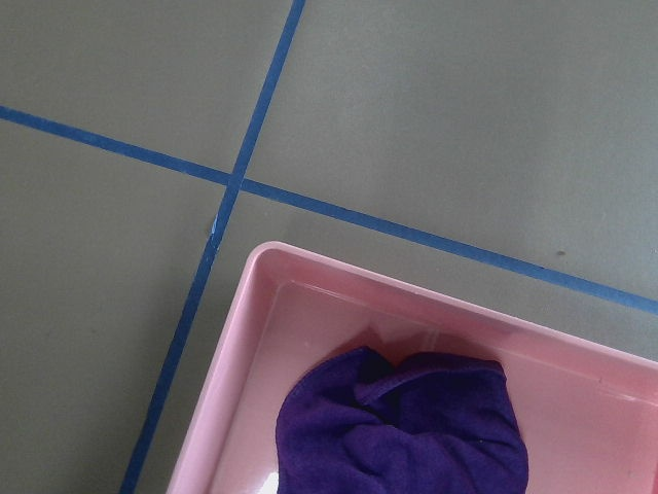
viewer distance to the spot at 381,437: 307 millimeters
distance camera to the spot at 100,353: 350 millimeters
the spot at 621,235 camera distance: 377 millimeters
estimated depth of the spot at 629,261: 373 millimeters
